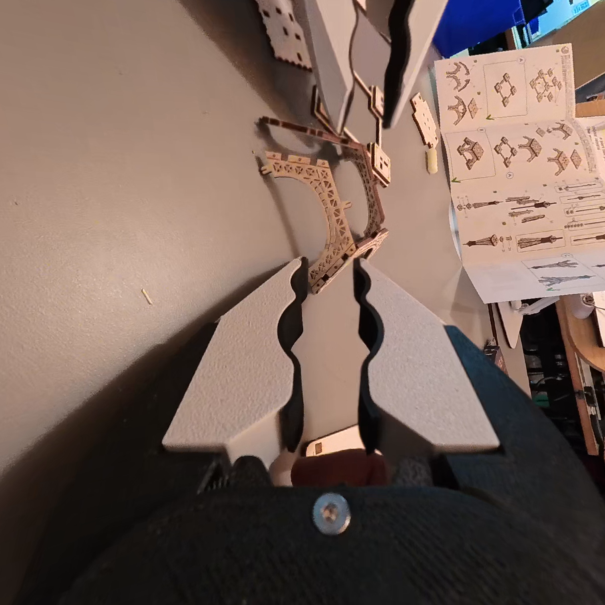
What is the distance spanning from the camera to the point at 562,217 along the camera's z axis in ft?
1.051

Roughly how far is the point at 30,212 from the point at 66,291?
0.022 metres

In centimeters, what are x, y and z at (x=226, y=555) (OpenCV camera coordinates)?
(-1.0, 3.5, 4.8)

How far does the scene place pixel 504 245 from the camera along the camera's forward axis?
13.19 inches

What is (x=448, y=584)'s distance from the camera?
0.043 meters

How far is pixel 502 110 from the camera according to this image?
36.1cm

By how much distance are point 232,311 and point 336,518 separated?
0.209ft

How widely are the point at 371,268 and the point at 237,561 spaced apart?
0.093m

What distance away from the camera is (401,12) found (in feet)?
0.462

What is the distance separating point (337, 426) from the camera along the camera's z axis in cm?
16.2

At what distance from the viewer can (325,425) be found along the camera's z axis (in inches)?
6.16

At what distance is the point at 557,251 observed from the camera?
320 mm

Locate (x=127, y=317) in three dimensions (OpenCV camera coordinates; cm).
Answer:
(-5.2, 0.4, 10.3)

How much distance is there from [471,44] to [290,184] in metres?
0.462

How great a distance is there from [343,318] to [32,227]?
0.132 m

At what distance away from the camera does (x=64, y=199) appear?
96 millimetres

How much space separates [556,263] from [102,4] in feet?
1.260

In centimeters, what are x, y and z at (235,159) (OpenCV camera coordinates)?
(-2.8, -6.3, 14.2)
